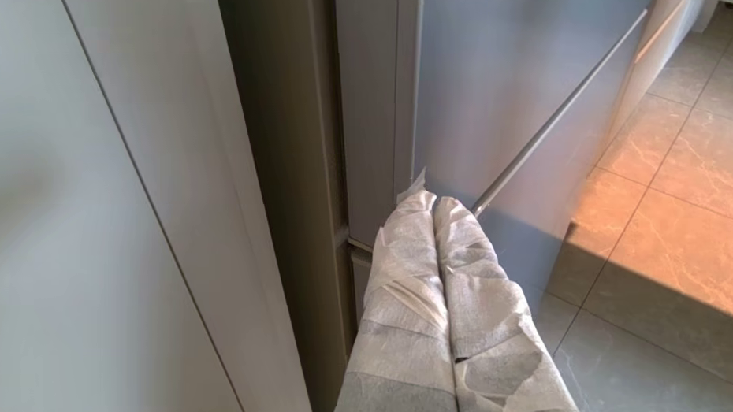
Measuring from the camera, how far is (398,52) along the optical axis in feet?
0.850

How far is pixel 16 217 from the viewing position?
210mm

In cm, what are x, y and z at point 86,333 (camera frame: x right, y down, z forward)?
(-14.1, 6.5, 26.1)

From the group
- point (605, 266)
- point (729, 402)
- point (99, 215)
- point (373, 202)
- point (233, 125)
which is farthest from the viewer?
point (605, 266)

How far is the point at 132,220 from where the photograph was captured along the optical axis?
256 mm

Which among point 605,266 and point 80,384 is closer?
point 80,384

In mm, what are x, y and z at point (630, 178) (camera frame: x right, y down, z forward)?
(895, -93, 1719)

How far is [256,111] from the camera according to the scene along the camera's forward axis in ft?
1.076

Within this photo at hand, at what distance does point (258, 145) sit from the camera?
1.139 feet

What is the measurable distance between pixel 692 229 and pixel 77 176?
1.748 m

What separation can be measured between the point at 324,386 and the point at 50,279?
36.3 centimetres

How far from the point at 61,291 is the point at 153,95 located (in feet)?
0.325

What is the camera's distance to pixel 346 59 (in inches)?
11.19

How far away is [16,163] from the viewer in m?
0.202

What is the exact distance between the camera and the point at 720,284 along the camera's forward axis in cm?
140.2

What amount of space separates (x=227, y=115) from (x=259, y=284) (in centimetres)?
13.8

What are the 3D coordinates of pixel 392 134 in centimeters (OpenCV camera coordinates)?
(1.5, -4.1, 29.8)

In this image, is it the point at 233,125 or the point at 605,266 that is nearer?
the point at 233,125

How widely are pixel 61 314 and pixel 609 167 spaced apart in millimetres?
1799

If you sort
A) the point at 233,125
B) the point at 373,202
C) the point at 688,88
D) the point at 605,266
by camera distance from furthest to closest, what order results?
the point at 688,88 → the point at 605,266 → the point at 373,202 → the point at 233,125

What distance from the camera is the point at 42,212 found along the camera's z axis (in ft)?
0.715

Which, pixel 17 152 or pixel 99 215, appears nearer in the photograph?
pixel 17 152

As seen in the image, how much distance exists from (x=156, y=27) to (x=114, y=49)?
0.068 ft
